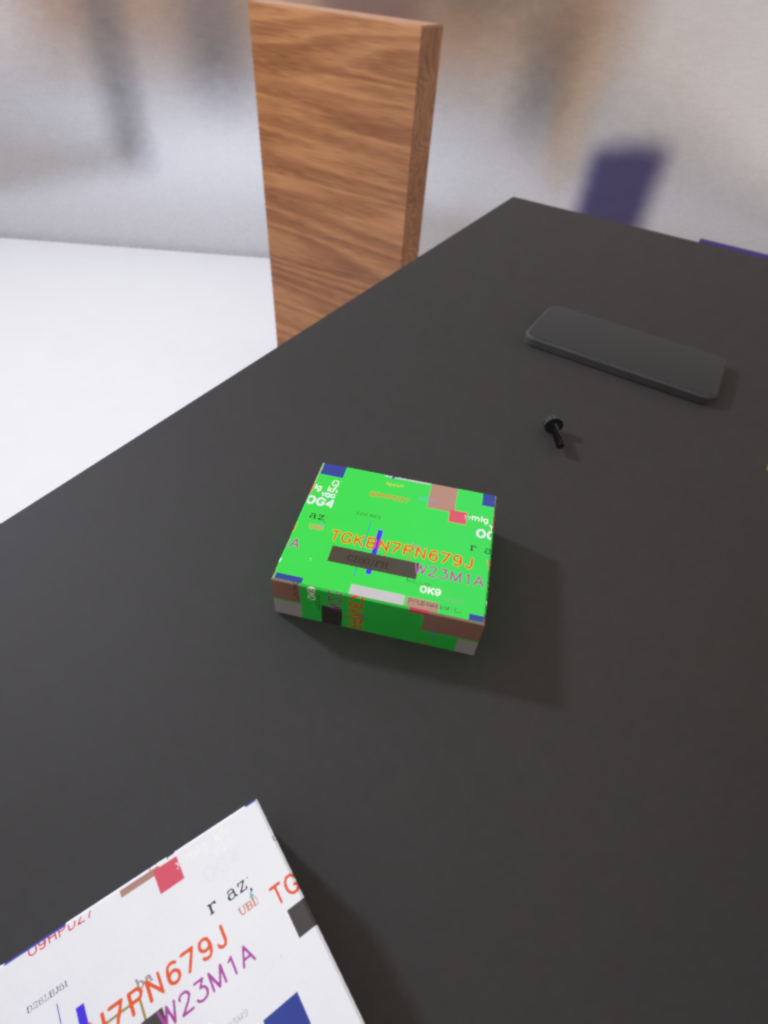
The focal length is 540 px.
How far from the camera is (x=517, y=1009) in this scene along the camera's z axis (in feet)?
0.505

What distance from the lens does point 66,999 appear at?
0.128 metres

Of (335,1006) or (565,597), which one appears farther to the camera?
(565,597)

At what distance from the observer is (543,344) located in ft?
1.353

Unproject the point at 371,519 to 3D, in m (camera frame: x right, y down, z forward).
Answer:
(-0.006, 0.003, 0.247)

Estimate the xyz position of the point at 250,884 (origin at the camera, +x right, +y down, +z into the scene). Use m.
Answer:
(-0.036, 0.102, 0.146)

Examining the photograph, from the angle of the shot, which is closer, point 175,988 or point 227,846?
point 175,988

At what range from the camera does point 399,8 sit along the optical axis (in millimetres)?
1855

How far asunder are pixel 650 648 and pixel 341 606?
0.139 m

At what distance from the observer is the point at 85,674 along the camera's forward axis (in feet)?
0.701

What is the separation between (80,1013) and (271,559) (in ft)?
0.540

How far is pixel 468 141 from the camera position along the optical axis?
6.991 ft

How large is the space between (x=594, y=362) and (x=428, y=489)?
217 mm

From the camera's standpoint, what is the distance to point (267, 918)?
14.1 centimetres

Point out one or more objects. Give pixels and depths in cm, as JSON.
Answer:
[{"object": "bolt", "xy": [555, 429], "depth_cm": 33.4}]

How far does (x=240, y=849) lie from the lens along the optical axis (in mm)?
151

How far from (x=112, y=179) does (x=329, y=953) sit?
2.835 metres

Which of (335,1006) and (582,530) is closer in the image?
(335,1006)
